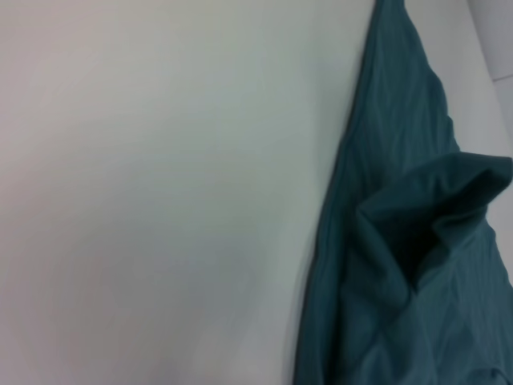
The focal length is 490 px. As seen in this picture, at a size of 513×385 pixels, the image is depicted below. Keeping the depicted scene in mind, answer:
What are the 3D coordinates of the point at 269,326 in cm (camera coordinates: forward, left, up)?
(19.8, -0.7, -5.3)

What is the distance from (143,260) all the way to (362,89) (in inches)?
9.01

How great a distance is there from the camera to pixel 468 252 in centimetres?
50.5

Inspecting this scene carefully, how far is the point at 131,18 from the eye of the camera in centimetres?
16.3

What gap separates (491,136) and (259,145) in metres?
0.703

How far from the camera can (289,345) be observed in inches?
8.17

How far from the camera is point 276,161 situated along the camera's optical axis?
225mm

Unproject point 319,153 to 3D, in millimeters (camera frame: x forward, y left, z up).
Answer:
(266, -37, 23)

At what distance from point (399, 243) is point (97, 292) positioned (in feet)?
0.597

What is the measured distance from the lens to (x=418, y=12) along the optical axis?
1.680 feet

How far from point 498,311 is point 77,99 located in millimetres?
595

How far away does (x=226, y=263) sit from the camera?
18.2cm

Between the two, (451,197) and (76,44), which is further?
(451,197)

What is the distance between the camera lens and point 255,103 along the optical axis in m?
0.219

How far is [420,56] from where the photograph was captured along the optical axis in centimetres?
47.2

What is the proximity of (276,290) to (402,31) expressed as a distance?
1.057 feet

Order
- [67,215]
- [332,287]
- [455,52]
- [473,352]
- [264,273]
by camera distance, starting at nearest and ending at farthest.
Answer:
[67,215], [264,273], [332,287], [473,352], [455,52]

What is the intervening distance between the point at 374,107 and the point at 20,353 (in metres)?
0.283

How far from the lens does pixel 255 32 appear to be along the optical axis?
9.04 inches

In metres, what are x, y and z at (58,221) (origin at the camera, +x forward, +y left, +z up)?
(0.127, 0.050, -0.007)

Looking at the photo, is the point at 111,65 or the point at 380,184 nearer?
the point at 111,65

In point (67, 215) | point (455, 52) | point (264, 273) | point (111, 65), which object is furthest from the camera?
point (455, 52)

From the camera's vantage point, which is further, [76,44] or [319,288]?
[319,288]
